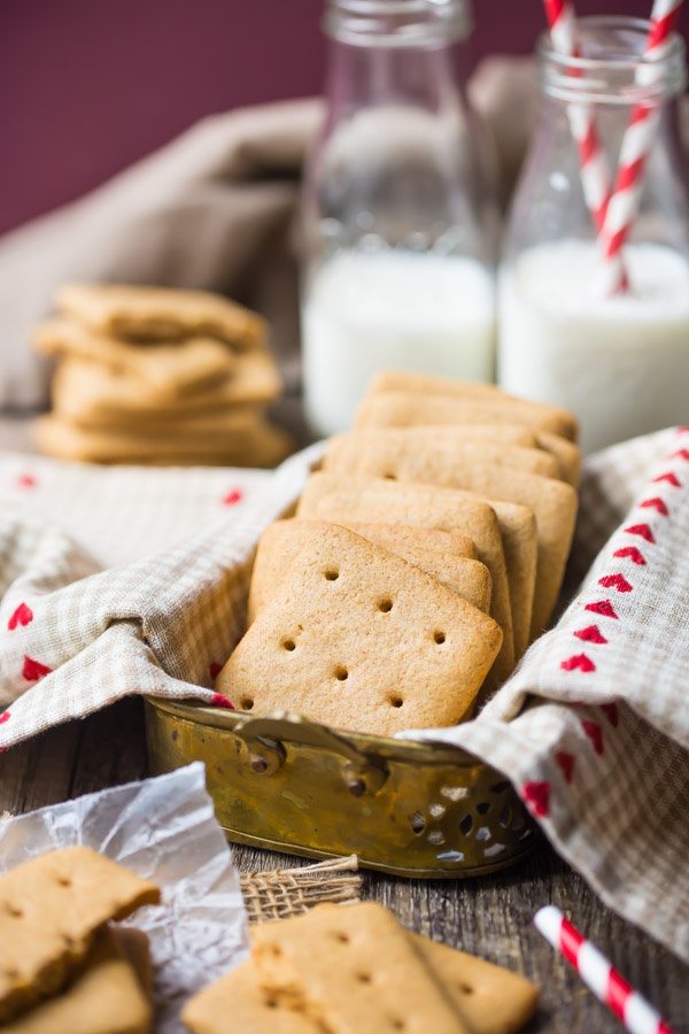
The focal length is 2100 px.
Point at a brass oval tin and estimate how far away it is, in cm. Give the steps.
Position in the image: (346, 792)
Edge pixels: (149, 740), (535, 840)
Apparent size = √((535 - 149)² + (840 - 740)²) = 399 px
True size ≈ 9.7 cm
Distance from the camera = focal length · true size / apparent size = 2100 · 9.7 / 399 = 51.1 cm
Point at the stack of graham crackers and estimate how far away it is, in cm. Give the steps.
Position in the image: (412, 558)
Edge pixels: (268, 710), (540, 403)
Apparent size = √((540 - 268)² + (710 - 403)²) = 410 px
True size ≈ 10.7 cm
Distance from the camera = focal length · true size / apparent size = 2100 · 10.7 / 410 = 54.8 cm
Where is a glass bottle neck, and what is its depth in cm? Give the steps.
Position in the image: (391, 78)
Edge pixels: (328, 77), (456, 80)
Apparent size = √((456 - 328)² + (80 - 77)²) = 128 px
True size ≈ 4.4 cm
Distance from the camera = focal length · true size / apparent size = 2100 · 4.4 / 128 = 72.2 cm
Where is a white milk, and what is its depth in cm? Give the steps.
Position in the image: (392, 325)
Edge pixels: (304, 362), (493, 284)
Apparent size = √((493 - 304)² + (362 - 284)²) = 204 px
True size ≈ 7.1 cm
Distance from the camera = focal length · true size / apparent size = 2100 · 7.1 / 204 = 73.1 cm
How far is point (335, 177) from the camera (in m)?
0.751
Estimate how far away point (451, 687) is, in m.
0.515
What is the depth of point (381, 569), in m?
0.532
